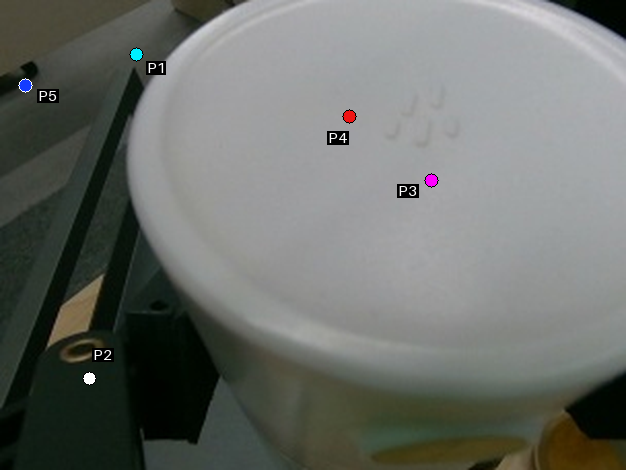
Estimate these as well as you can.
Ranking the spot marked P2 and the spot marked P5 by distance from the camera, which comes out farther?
the spot marked P5
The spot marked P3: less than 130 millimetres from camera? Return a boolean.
true
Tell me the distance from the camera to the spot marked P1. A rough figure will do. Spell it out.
one thousand eight hundred ninety-seven millimetres
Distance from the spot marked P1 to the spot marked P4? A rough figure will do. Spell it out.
two thousand one hundred seventeen millimetres
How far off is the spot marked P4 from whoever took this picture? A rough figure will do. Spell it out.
sixty-five millimetres
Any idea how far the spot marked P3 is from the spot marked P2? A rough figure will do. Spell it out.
fifty-seven millimetres
